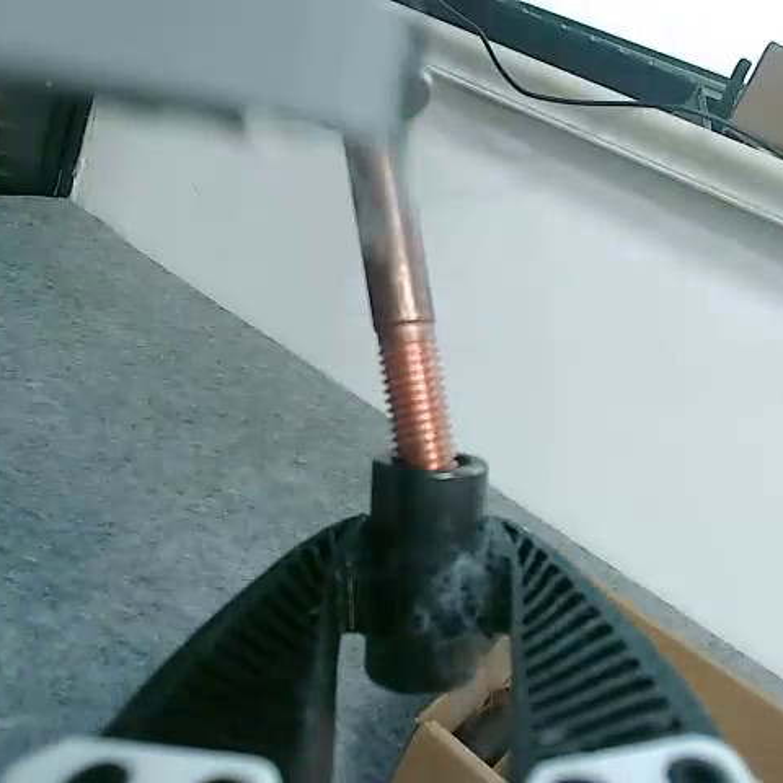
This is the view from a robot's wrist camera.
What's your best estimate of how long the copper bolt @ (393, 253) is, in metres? Roughly 0.052 metres.
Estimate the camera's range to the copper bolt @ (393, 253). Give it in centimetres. Roughly 11.4 centimetres.
